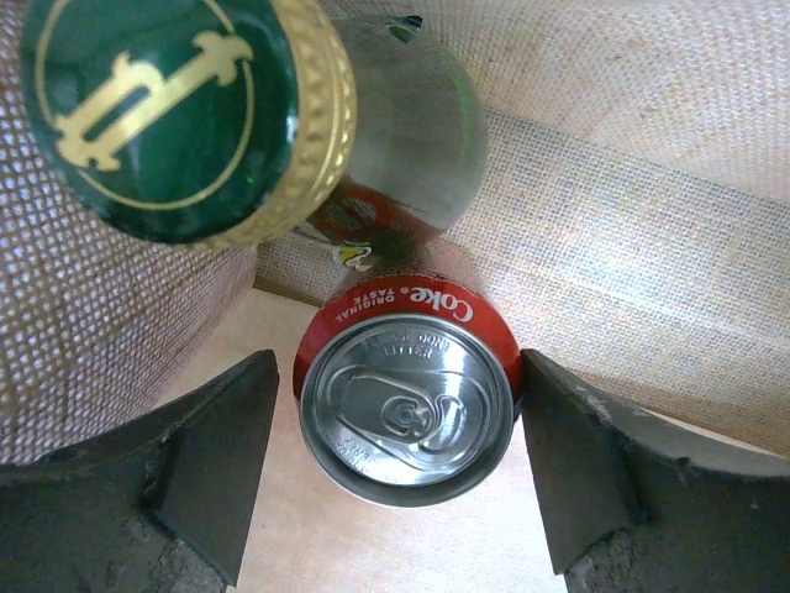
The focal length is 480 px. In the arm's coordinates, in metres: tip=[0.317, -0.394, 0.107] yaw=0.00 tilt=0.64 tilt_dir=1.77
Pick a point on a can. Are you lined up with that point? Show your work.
Can: pixel (409, 414)
Where the gripper would land if it went straight down: (394, 357)
Gap right in the picture ~ 0.009 m
Gap up in the picture ~ -0.001 m
Picture right, in the arm's axes = (cos(yaw), sin(yaw)) = (cos(0.00), sin(0.00)) = (1.000, 0.000)
Picture up, in the arm's axes = (-sin(yaw), cos(yaw)) = (0.000, 1.000)
Move = gap right * picture right + gap up * picture up = 0.009 * (1.000, 0.000) + (-0.001) * (0.000, 1.000) = (0.009, -0.001) m
Target = tip + move = (0.317, -0.394) + (0.009, -0.001) = (0.326, -0.395) m
Length of the move = sqrt(0.009**2 + (-0.001)**2) = 0.009 m
Lined up (within 0.02 m)? 0.009 < 0.02, so yes
